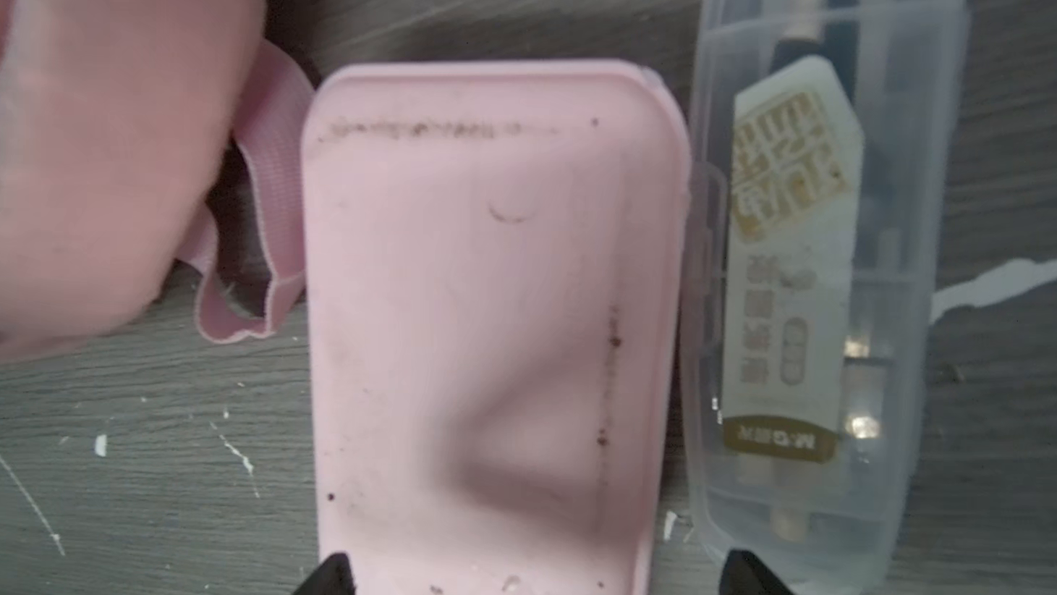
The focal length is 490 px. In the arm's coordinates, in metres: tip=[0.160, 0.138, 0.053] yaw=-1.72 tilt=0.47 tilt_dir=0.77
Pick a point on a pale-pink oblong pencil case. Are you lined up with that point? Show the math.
Pale-pink oblong pencil case: at (498, 181)
Spot straight below the gripper: (557, 543)
Gap right in the picture: about -0.014 m
Gap up in the picture: about 0.071 m
Picture right, in the arm's axes = (cos(yaw), sin(yaw)) = (cos(-1.72), sin(-1.72)) = (-0.149, -0.989)
Picture up, in the arm's axes = (-sin(yaw), cos(yaw)) = (0.989, -0.149)
Move = gap right * picture right + gap up * picture up = -0.014 * (-0.149, -0.989) + 0.071 * (0.989, -0.149) = (0.072, 0.003) m
New position = tip + move = (0.160, 0.138) + (0.072, 0.003) = (0.232, 0.141) m
Distance to move = sqrt(0.072^2 + 0.003^2) = 0.072 m
Lined up (within 0.02 m)? 0.072 >= 0.02, so no
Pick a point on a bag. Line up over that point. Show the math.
Bag: at (78, 61)
Spot straight below the gripper: (557, 543)
Gap right in the picture: about -0.091 m
Gap up in the picture: about 0.092 m
Picture right, in the arm's axes = (cos(yaw), sin(yaw)) = (cos(-1.72), sin(-1.72)) = (-0.149, -0.989)
Picture up, in the arm's axes = (-sin(yaw), cos(yaw)) = (0.989, -0.149)
Move = gap right * picture right + gap up * picture up = -0.091 * (-0.149, -0.989) + 0.092 * (0.989, -0.149) = (0.105, 0.076) m
New position = tip + move = (0.160, 0.138) + (0.105, 0.076) = (0.265, 0.214) m
Distance to move = sqrt(0.105^2 + 0.076^2) = 0.130 m
Lined up before the move (within 0.02 m)? 0.130 >= 0.02, so no
